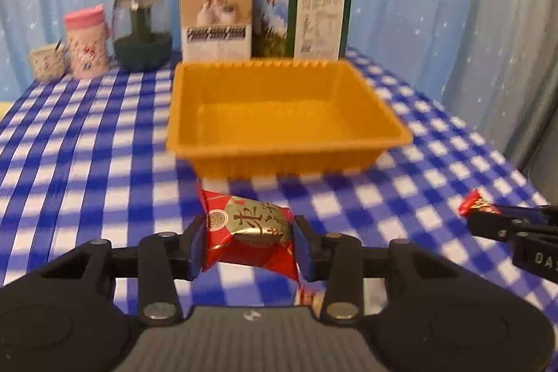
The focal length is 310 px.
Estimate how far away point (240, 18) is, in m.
0.548
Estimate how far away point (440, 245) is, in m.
0.277
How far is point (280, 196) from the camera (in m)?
0.335
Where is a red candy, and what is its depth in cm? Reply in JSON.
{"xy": [249, 232], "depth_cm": 13.2}
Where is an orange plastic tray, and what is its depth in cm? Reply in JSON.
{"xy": [258, 115], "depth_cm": 45.9}
